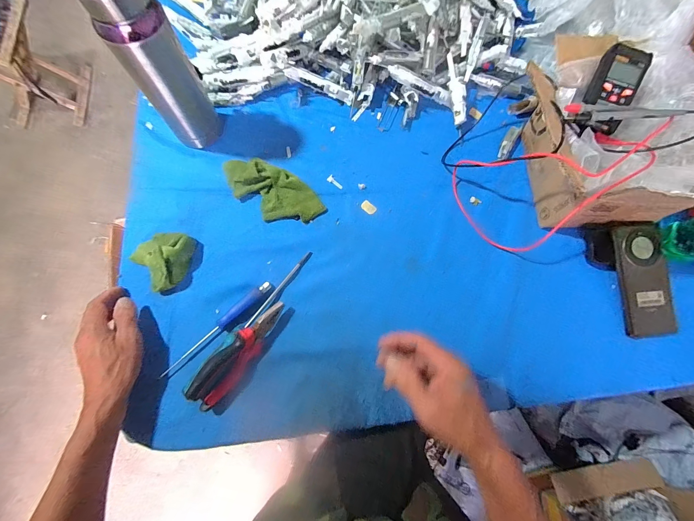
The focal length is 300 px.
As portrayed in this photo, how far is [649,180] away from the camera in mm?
376

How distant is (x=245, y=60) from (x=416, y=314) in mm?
535

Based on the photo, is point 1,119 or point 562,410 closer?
point 562,410

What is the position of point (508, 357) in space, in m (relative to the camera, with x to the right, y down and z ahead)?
(0.233, 0.140, 0.430)

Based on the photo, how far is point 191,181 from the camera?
19.96 inches

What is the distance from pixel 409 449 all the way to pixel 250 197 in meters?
0.480

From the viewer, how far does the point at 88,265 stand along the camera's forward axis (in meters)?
1.134

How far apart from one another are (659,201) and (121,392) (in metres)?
0.732

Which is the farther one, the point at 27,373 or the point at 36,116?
the point at 36,116

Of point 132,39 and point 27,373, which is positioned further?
point 27,373

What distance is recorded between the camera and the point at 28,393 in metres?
1.012

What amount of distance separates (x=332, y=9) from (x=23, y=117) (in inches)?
61.65

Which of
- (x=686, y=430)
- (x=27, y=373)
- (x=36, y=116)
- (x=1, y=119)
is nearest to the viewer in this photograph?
(x=686, y=430)

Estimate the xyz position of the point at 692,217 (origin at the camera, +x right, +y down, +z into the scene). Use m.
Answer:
(0.507, -0.063, 0.439)

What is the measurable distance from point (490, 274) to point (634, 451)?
0.859 meters

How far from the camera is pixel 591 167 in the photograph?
0.407 meters

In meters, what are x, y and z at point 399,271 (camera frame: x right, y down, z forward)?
(0.081, 0.016, 0.464)

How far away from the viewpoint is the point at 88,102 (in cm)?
133.0

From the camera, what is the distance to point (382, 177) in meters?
0.518

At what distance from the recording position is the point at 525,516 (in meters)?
0.272

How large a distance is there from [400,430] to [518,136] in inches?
21.30

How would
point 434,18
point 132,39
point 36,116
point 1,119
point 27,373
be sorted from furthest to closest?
point 1,119, point 36,116, point 27,373, point 434,18, point 132,39

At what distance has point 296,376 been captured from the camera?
1.375ft
